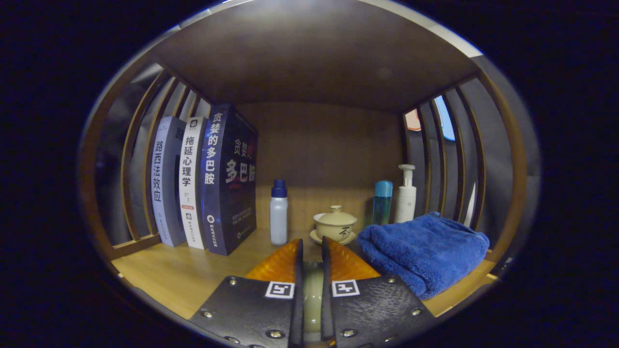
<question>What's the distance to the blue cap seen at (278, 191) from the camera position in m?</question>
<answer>0.285</answer>
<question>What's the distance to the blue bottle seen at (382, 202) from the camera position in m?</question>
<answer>0.308</answer>
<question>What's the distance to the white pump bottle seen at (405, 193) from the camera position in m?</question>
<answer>0.320</answer>
